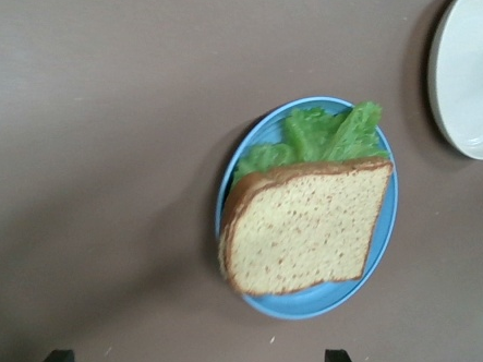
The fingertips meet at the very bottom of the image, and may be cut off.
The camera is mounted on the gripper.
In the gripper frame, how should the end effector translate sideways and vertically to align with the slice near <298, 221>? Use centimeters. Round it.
right by 7, up by 3
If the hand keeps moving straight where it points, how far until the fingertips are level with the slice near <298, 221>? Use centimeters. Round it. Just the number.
17
